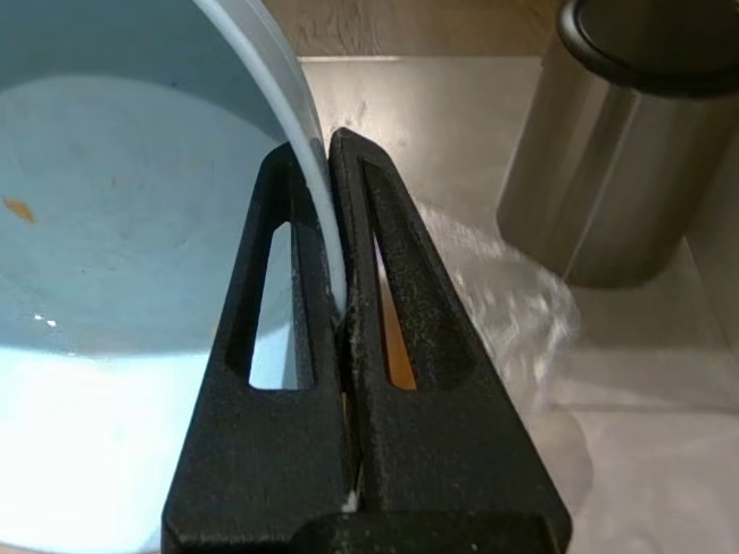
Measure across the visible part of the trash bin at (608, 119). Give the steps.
Physical size ≈ 19.9 cm
Opposite edges: (539, 84), (713, 173)
Size in the image = √((713 - 539)² + (173 - 84)²) = 195 px
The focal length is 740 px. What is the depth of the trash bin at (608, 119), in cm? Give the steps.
Depth = focal length × physical size / size in the image = 740 × 19.9 / 195 = 75.5 cm
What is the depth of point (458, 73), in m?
1.203
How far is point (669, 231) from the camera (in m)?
0.832
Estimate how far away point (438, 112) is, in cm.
114.3
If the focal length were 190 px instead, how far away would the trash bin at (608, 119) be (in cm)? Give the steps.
Depth = focal length × physical size / size in the image = 190 × 19.9 / 195 = 19.4 cm
